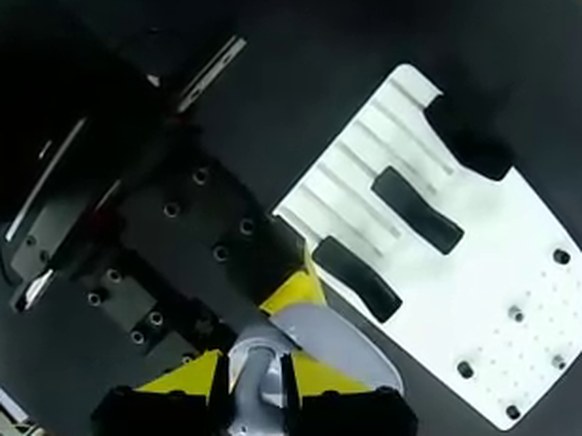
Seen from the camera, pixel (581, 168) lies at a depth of 10.6 inches.
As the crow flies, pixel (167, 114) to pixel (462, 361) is 11.3 inches.
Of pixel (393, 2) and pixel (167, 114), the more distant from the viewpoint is pixel (393, 2).
